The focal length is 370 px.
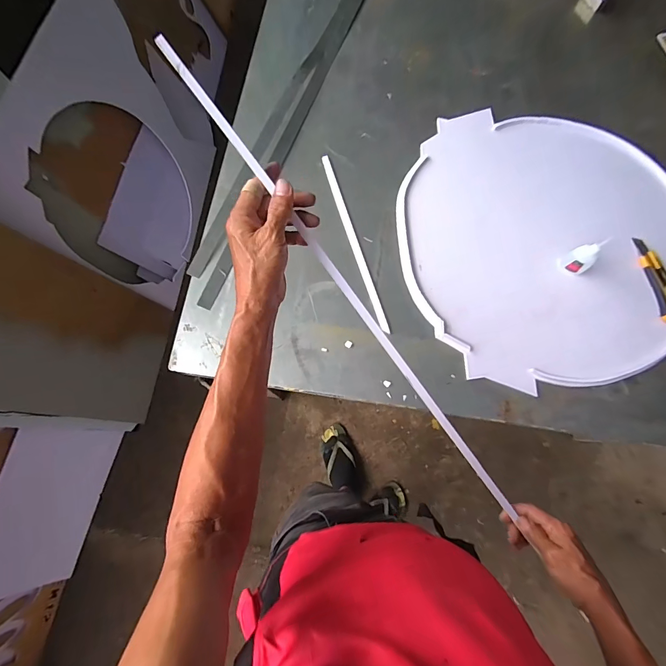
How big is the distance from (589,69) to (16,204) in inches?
56.79

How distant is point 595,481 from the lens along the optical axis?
1244 mm

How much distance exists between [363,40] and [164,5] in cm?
117.7

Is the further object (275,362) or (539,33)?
(539,33)

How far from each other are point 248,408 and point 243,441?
3.2 centimetres

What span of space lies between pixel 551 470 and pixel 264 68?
1.47 metres

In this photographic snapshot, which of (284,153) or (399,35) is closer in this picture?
(284,153)

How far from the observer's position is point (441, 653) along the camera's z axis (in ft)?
0.89

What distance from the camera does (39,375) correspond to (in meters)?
1.06

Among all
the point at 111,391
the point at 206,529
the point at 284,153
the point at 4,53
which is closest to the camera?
the point at 206,529

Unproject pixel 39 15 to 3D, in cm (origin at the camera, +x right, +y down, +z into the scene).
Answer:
(-80.2, -86.5, 100.5)

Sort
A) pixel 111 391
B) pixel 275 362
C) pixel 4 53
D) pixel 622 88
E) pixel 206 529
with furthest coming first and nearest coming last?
pixel 111 391, pixel 4 53, pixel 622 88, pixel 275 362, pixel 206 529

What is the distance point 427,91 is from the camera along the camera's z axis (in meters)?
0.81

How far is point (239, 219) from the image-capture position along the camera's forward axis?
0.37m

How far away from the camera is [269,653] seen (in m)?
0.33

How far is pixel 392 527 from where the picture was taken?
0.44 m

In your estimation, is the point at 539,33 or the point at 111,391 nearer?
the point at 539,33

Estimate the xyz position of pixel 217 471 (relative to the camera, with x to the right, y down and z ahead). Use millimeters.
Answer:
(-106, 128, 340)

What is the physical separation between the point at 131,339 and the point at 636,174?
1428mm

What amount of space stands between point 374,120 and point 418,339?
493mm

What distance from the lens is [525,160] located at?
745 mm

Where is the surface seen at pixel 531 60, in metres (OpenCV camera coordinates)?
(0.467, -0.642, 0.866)

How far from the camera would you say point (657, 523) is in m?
1.21
